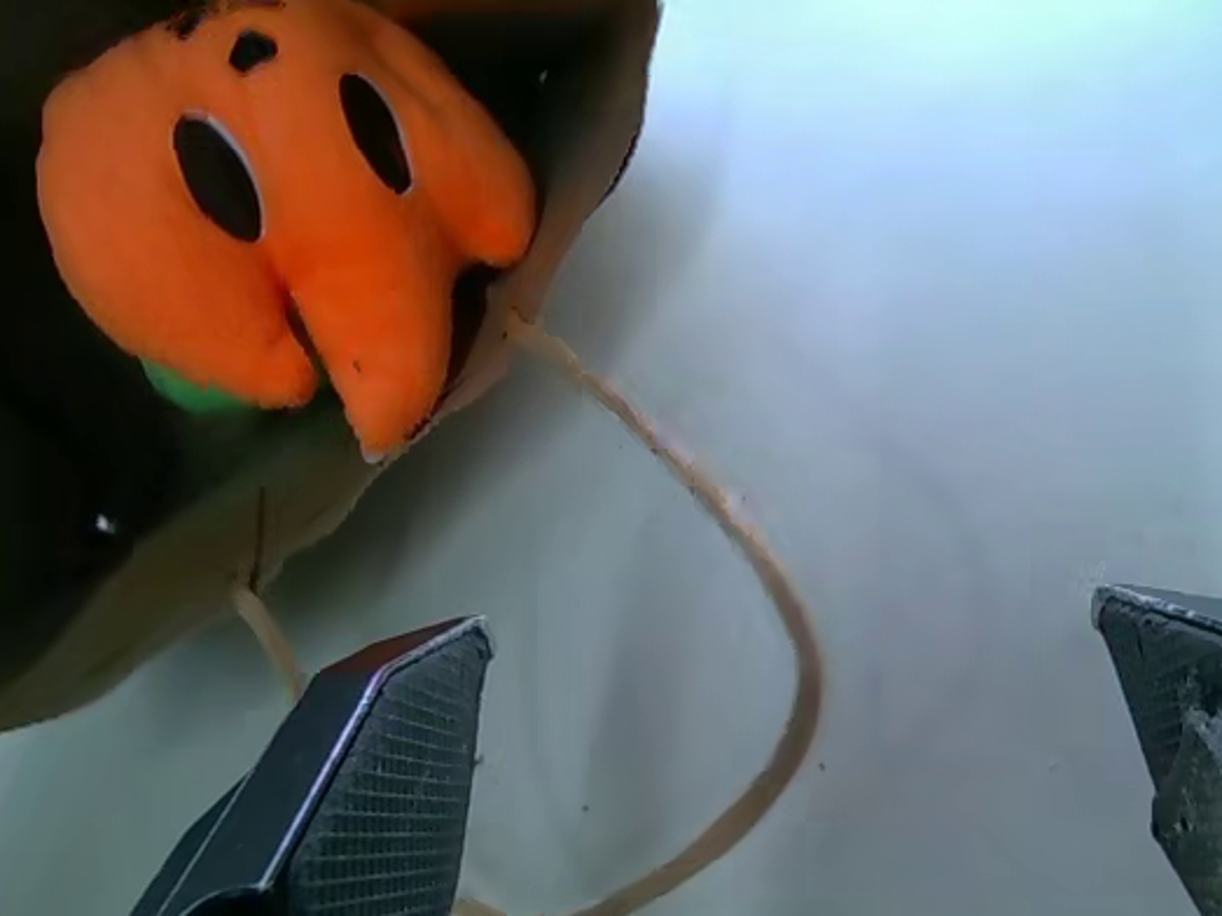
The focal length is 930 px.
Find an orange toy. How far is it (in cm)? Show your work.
Location: (288, 199)
Edges: (68, 75), (452, 297)
Apparent span = √((452 - 68)² + (297 - 75)²) = 444 px
Actual span ≈ 7.0 cm
Distance = focal length × actual span / apparent span = 930 × 7.0 / 444 = 14.7 cm
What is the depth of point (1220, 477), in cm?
13.0
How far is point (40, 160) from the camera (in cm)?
14.9
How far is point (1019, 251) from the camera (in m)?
0.163
